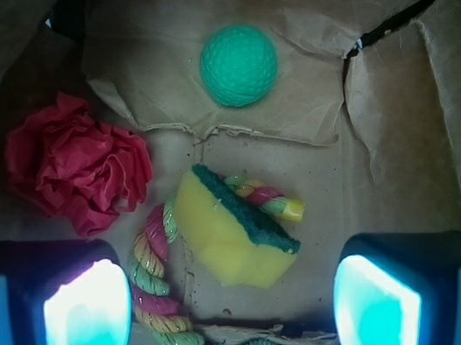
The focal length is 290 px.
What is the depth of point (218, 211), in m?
0.117
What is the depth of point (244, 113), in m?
0.165
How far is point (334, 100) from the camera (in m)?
0.173
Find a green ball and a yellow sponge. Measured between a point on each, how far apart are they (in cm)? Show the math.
Green ball: pixel (239, 59), depth: about 13.5 cm
Yellow sponge: pixel (239, 242), depth: about 11.0 cm
Gap across the image: about 7.9 cm
Depth gap = 13.5 - 11.0 = 2.5 cm
Straight-line distance = sqrt(gap across the image^2 + depth gap^2) = sqrt(7.9^2 + 2.5^2) = 8.3 cm
